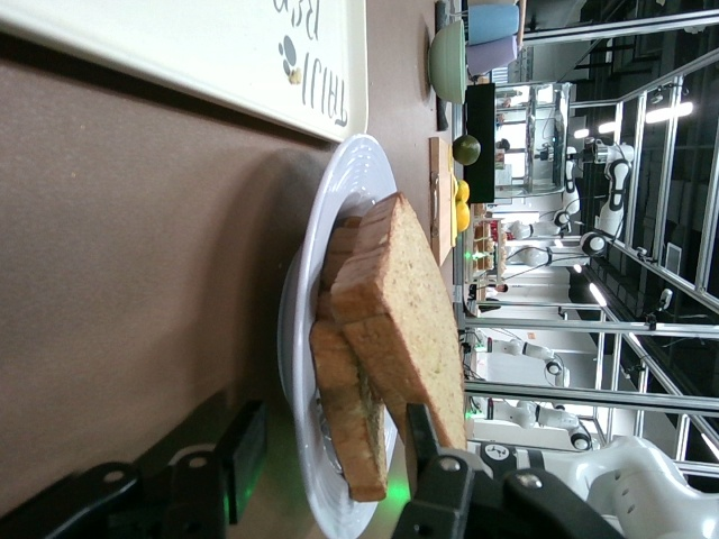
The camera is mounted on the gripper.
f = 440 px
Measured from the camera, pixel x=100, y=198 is 4.5 inches away.
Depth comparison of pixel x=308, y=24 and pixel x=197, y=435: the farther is pixel x=308, y=24.
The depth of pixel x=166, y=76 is 4.8 inches.
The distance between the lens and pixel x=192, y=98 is 5.9 inches.
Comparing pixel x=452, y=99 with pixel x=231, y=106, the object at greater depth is pixel x=452, y=99.
